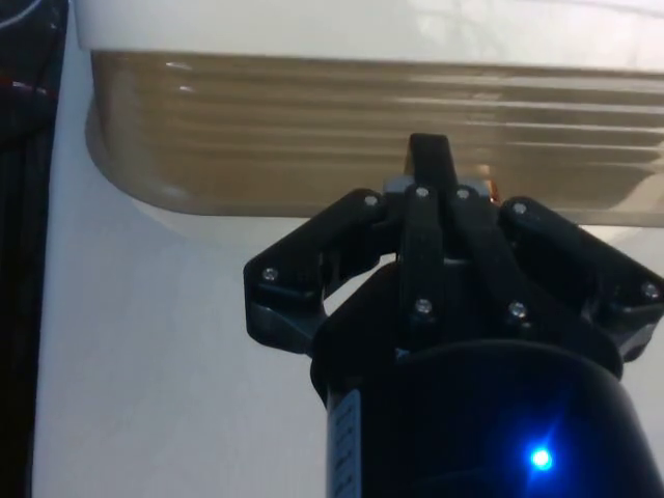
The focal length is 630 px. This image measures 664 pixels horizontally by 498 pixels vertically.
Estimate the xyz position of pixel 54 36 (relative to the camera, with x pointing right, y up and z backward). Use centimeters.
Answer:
(-52.6, 42.1, -119.9)

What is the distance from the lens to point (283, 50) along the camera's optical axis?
0.732 ft

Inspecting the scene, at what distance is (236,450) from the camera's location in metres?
0.622

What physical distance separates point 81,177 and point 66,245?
2.46 inches

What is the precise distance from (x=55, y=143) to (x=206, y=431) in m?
0.296

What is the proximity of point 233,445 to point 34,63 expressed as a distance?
942 mm

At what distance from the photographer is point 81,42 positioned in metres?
0.240

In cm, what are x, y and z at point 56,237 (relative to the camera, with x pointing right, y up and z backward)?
(-23.7, 2.0, -54.5)

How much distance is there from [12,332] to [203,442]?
2.845 ft

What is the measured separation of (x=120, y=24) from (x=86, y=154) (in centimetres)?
31.9

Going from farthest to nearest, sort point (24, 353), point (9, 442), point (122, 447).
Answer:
point (24, 353) → point (9, 442) → point (122, 447)

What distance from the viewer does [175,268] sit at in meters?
0.555

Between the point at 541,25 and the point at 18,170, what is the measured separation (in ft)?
3.848

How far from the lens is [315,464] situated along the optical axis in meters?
0.631

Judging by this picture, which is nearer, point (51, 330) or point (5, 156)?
point (51, 330)

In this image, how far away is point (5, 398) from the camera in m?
1.355

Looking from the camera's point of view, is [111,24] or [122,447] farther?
[122,447]

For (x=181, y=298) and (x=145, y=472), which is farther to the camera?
(x=145, y=472)

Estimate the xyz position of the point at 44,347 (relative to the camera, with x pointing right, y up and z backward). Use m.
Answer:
(-0.266, -0.080, -0.584)

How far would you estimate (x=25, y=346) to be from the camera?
4.316 feet

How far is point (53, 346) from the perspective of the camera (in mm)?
581

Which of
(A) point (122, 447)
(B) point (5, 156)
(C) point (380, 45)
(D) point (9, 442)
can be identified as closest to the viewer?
(C) point (380, 45)

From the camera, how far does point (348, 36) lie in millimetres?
223
